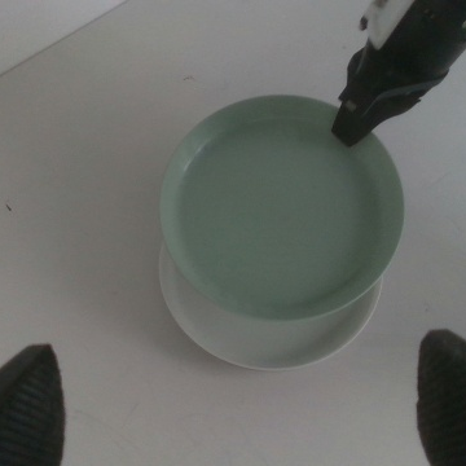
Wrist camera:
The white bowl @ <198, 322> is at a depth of 486 millimetres.
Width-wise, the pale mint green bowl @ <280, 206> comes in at 178 millimetres.
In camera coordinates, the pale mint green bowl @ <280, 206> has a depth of 457 millimetres.
